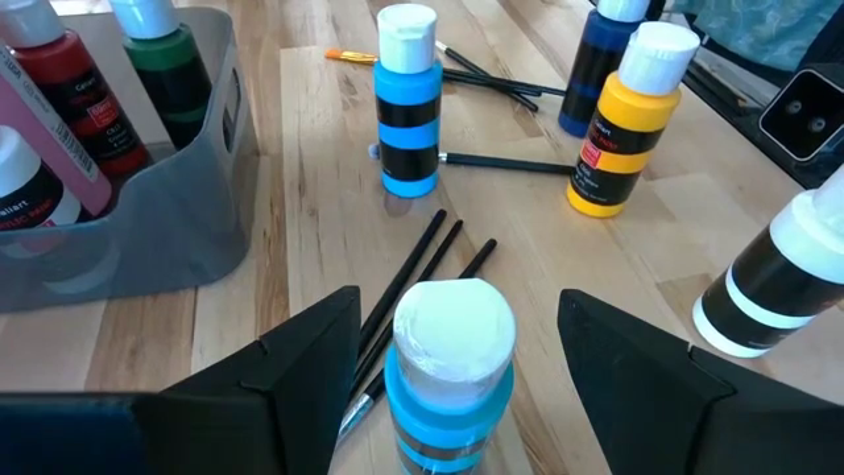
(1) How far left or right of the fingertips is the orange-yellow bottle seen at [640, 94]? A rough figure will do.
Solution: right by 86 millimeters
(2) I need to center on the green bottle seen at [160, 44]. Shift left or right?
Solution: left
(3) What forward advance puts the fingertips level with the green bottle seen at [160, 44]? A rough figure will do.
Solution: 135 millimeters
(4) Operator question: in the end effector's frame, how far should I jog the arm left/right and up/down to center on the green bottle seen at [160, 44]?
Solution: left by 143 millimeters, up by 76 millimeters
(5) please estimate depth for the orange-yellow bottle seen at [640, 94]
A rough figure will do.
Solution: 189 millimeters
